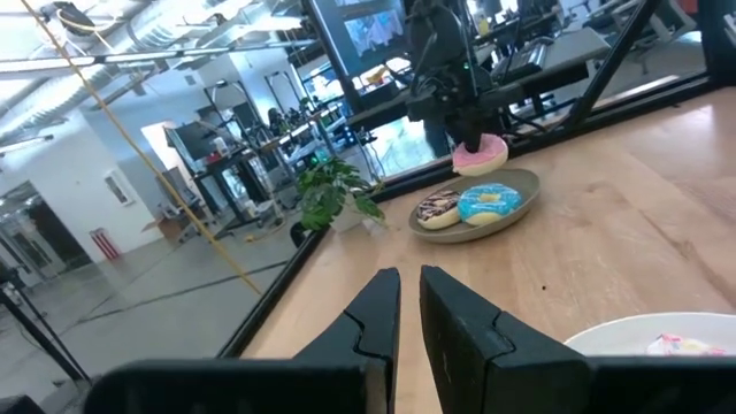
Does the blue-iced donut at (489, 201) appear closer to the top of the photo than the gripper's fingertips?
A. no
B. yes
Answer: B
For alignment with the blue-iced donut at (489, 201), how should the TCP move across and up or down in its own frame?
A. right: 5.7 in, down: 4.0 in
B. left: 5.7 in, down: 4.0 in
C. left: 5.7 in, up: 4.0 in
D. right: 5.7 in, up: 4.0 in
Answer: A
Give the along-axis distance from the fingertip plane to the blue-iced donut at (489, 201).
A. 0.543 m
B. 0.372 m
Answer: B
